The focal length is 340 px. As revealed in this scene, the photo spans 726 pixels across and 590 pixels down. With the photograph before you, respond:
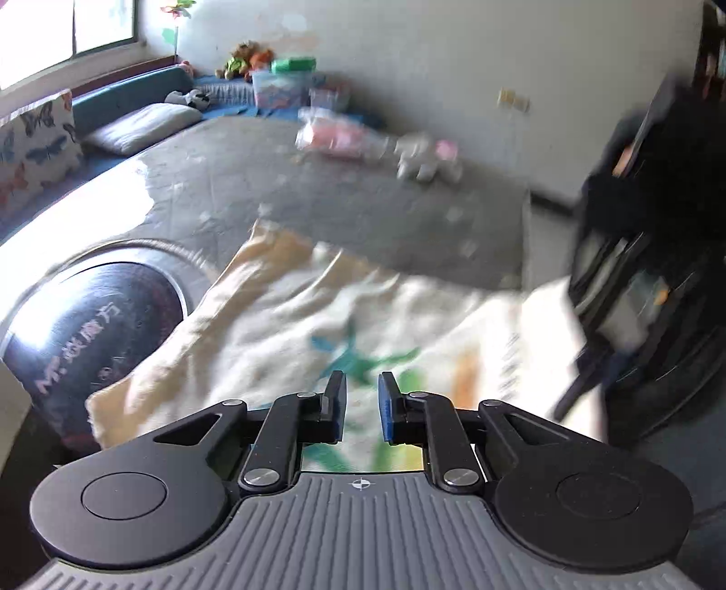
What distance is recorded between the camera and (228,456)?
0.072 m

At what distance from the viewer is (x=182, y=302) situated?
0.864 ft

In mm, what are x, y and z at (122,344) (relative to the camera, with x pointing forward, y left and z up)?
(220, 190, -34)

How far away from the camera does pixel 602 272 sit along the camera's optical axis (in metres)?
0.147

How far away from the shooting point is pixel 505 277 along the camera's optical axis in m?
0.319

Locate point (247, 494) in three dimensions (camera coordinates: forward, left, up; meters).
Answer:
(0.056, 0.022, -0.038)

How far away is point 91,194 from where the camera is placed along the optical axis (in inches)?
15.34

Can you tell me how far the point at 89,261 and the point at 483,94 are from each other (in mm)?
1862

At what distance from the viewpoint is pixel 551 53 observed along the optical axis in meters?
1.202

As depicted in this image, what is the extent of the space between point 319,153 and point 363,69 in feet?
5.104

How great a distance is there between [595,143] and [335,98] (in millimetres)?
1443

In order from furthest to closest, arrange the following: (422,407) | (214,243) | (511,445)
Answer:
1. (214,243)
2. (422,407)
3. (511,445)

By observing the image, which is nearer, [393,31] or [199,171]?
[199,171]

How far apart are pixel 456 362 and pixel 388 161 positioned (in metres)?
0.346

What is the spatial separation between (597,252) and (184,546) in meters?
0.193

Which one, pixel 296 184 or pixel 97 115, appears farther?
pixel 97 115

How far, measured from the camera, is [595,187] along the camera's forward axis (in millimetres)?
140

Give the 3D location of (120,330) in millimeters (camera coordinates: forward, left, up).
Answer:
(230, 200, -24)

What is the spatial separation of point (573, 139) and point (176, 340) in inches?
78.97

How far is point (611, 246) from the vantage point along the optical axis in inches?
5.51

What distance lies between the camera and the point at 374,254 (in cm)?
32.4

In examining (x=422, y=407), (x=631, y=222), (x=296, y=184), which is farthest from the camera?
(x=296, y=184)

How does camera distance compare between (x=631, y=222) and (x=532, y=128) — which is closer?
(x=631, y=222)
